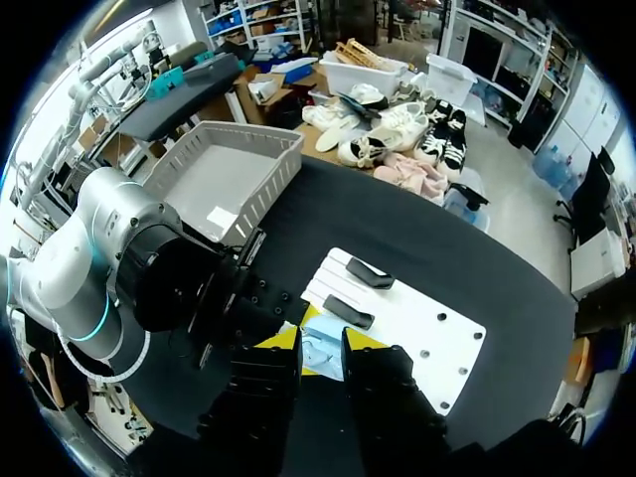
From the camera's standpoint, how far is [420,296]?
284 millimetres

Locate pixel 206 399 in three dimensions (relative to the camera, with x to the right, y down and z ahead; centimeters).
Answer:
(-19.4, 25.1, 24.2)

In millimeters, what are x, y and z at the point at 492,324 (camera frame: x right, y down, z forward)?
(292, 129, 256)

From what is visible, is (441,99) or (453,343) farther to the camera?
(441,99)

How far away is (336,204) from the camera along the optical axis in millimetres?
365

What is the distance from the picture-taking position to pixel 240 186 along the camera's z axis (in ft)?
1.329

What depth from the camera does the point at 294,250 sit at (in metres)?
0.336

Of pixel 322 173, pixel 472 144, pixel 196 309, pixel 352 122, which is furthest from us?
pixel 472 144

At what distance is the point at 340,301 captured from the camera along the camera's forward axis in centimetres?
26.8

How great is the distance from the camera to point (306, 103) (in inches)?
58.92

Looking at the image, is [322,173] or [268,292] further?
[322,173]

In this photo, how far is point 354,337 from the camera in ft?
0.326

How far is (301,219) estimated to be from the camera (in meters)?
0.359

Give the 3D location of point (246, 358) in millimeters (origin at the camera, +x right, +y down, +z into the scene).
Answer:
(-33, 47, 78)

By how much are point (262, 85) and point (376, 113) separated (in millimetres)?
1109

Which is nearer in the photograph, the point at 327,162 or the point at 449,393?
the point at 449,393

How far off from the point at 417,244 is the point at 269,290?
0.863 ft

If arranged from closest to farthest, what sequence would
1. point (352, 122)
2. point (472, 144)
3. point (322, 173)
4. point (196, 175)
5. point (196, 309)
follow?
point (196, 309) → point (322, 173) → point (196, 175) → point (352, 122) → point (472, 144)

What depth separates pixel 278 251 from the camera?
13.29 inches

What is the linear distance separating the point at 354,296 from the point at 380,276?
47 mm

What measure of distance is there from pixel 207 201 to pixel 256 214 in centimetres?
16.0

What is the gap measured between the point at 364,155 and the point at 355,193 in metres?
0.377

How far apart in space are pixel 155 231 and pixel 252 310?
94mm
